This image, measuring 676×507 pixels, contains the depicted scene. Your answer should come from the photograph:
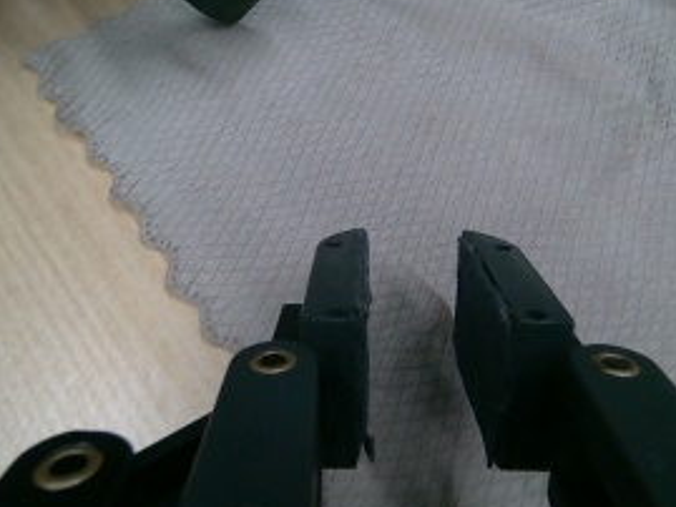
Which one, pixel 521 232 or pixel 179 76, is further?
pixel 179 76

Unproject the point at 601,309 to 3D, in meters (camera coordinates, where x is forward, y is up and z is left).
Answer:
(0.112, -0.012, -0.056)

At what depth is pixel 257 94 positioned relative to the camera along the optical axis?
0.476 feet

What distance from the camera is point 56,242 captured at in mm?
125

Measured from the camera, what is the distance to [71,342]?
4.46 inches

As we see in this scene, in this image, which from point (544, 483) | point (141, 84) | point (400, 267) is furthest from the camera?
point (141, 84)

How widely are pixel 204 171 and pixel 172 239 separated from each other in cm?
1.9

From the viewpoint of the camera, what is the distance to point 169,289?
0.388ft

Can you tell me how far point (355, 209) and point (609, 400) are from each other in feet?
0.250

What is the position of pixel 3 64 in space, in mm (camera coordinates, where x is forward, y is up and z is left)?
(153, 52, 91)

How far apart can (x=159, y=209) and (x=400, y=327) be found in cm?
6.2

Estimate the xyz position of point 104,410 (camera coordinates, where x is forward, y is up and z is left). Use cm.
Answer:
(10.6, -3.0, 4.5)

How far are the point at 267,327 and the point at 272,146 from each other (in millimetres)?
47

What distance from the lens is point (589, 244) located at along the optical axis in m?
0.119

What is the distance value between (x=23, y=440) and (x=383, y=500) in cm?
6.8

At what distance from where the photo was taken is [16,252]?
124 mm

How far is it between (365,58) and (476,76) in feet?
0.100

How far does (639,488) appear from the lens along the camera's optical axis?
0.163 feet

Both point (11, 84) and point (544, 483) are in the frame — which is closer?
point (544, 483)

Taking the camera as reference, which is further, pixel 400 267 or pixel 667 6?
pixel 667 6

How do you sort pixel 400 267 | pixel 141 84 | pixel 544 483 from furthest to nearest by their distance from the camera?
pixel 141 84 → pixel 400 267 → pixel 544 483

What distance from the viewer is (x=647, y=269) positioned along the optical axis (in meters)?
0.116

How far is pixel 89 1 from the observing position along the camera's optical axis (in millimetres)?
165
